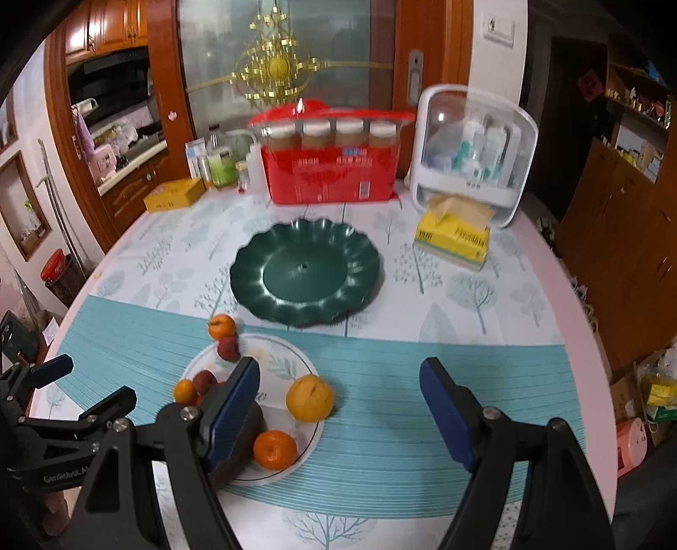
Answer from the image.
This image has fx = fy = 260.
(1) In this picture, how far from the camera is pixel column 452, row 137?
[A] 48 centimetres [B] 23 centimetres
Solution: A
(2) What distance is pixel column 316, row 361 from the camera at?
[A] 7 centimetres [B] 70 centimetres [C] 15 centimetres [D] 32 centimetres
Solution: D
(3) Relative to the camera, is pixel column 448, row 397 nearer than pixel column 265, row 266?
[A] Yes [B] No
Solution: A
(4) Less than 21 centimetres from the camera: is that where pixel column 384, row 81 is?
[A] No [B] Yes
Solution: A
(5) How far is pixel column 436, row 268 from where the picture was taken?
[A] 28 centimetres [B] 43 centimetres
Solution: B
